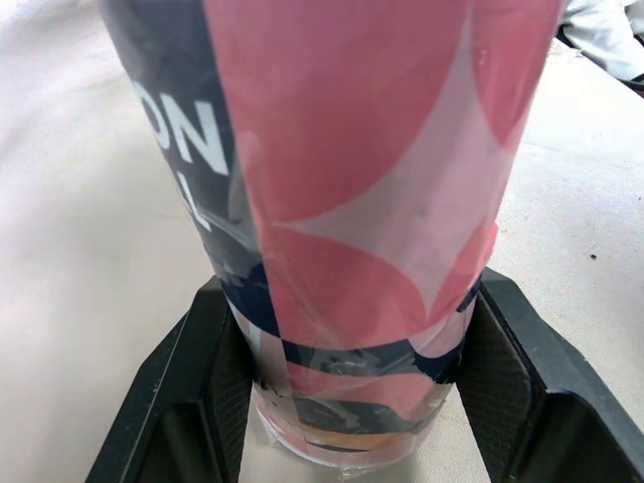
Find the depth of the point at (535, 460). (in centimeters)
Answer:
6.2 cm.
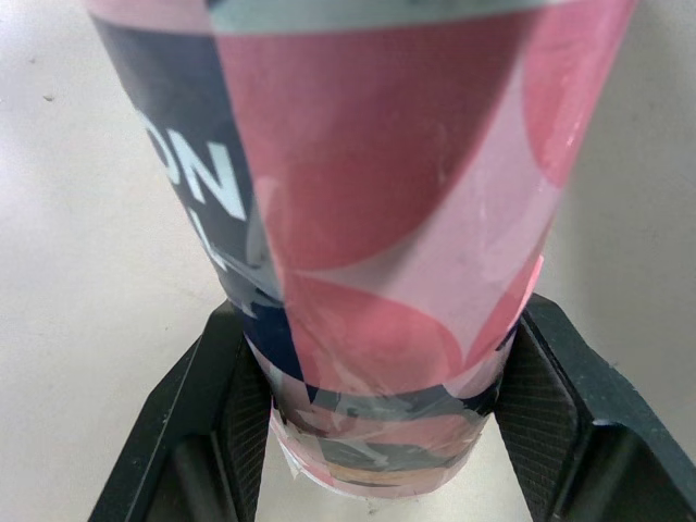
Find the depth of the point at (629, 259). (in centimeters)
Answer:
12.1 cm.
